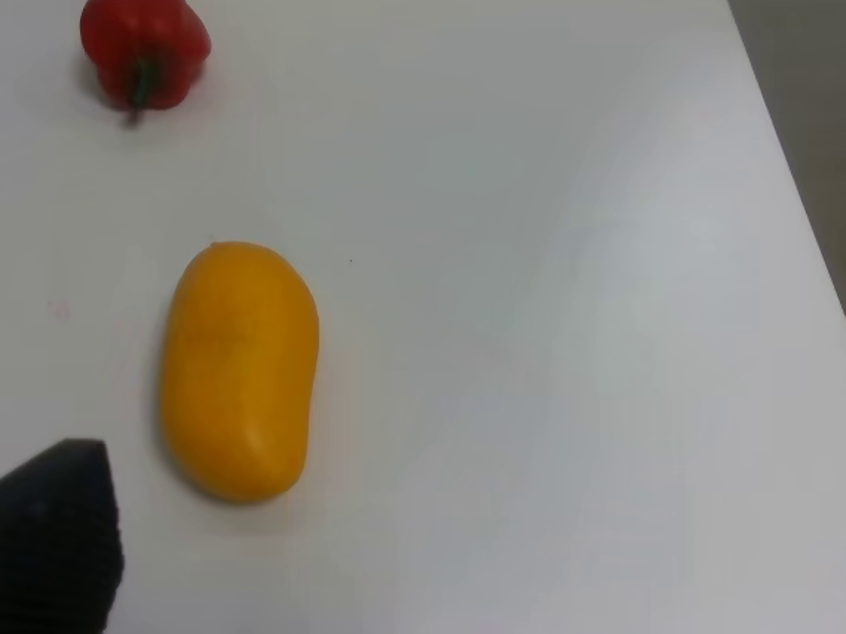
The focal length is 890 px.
my fingertips and the mango, less than 40 cm apart? Answer in JSON.
=> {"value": true}
